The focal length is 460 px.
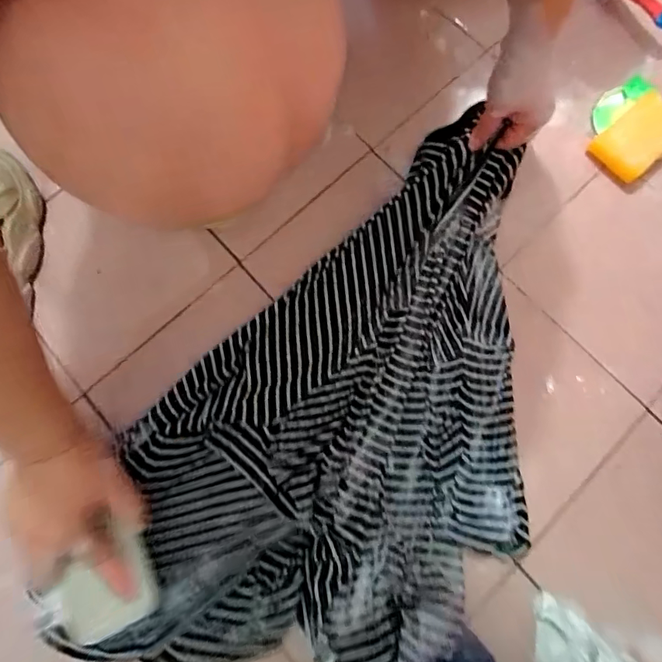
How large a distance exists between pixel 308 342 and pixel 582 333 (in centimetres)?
29.0

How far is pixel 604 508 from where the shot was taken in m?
0.468

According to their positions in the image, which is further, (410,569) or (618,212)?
(618,212)

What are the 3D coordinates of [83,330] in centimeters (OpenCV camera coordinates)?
(-25.3, -0.3, 49.0)

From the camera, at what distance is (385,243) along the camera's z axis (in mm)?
477

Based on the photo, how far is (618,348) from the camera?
471mm

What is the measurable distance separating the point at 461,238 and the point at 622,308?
0.635 ft

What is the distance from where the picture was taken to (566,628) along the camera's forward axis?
42.6cm

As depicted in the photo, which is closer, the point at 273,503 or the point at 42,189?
the point at 273,503

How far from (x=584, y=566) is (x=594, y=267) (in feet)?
1.000

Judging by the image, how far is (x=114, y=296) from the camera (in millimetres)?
511

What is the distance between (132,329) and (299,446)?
0.224m

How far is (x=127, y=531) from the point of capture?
43.7cm

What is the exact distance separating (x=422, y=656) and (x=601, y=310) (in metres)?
0.370

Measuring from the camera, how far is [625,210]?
1.627ft

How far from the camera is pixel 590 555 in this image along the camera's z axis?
468 mm

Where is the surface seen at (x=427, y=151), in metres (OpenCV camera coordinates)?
(0.106, -0.198, 0.482)

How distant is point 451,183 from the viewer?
46.6cm

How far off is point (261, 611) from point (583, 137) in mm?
604

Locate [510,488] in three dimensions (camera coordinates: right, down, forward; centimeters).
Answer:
(17.1, 14.8, 44.6)
